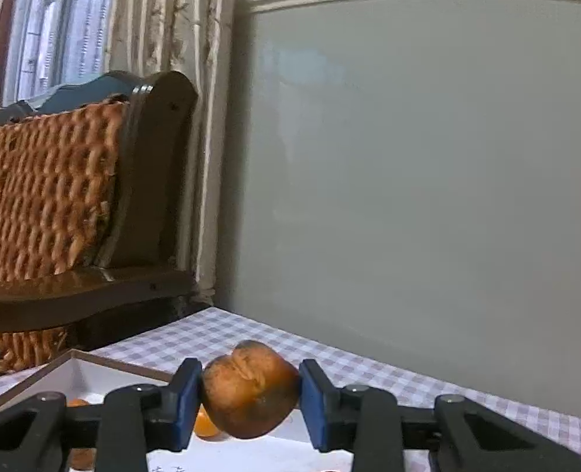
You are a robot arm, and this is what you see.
From where the picture was taken, the spot at x=450, y=217 is about 55.4 cm away.
Along the camera's viewing axis, the spot at x=530, y=64 is 47.5 cm out.
The range from the camera to the spot at x=284, y=327 is 70.8 cm.
The spot at x=150, y=222 sits 68.2 cm from the camera.
The spot at x=150, y=222 and the spot at x=450, y=217 sit about 45.7 cm from each other.
